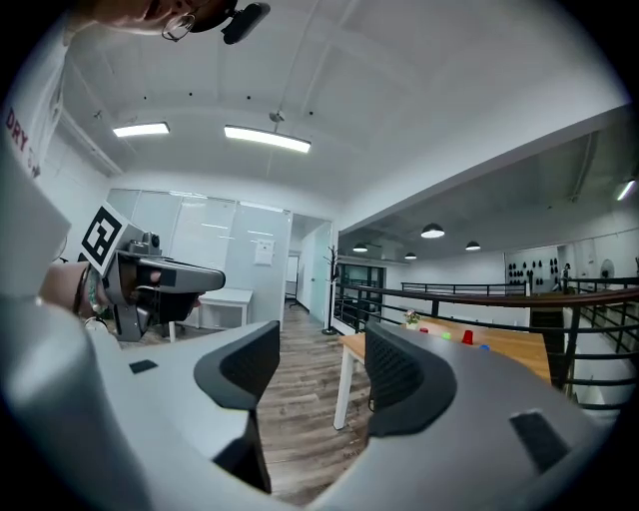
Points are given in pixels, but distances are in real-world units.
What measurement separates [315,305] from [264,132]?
3484mm

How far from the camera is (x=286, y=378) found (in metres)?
1.28

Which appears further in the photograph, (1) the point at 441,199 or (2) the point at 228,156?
(1) the point at 441,199

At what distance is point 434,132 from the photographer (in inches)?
49.16

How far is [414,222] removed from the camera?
4.88m

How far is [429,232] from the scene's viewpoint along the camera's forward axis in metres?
2.77

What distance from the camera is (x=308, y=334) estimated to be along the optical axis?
101.05 inches

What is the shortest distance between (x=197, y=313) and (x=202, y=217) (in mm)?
1729

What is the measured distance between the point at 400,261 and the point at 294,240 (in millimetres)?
4861

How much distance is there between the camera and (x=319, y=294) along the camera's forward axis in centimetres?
335.6

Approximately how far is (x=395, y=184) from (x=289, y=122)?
2017mm

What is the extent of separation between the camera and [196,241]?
2.26 m

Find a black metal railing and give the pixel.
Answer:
(416, 292)

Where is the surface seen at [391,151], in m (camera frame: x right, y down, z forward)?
(1.077, -1.544, 1.952)

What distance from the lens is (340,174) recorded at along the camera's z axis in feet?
10.79

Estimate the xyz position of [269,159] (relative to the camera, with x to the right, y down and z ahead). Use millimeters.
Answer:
(-1087, -1925, 2770)

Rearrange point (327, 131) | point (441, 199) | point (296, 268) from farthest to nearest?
point (296, 268) > point (441, 199) > point (327, 131)

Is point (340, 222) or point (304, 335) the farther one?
point (340, 222)
